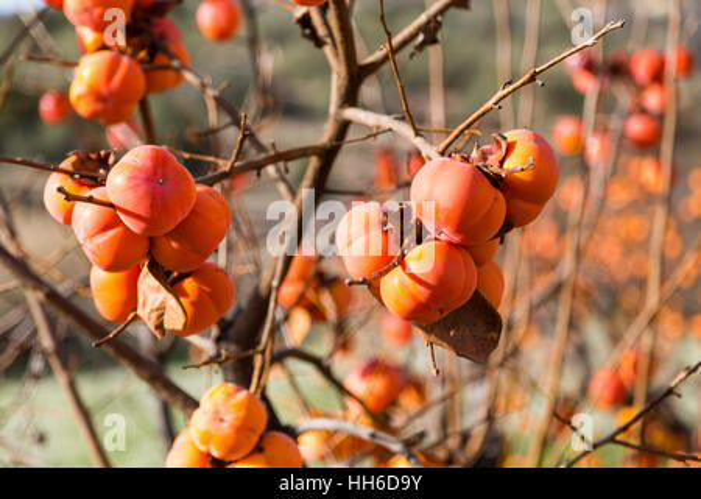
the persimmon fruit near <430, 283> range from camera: 0.67 m
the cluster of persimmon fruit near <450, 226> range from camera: 0.67 m
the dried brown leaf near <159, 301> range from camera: 0.74 m
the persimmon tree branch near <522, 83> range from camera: 0.70 m
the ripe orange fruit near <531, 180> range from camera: 0.69 m
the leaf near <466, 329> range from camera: 0.72 m
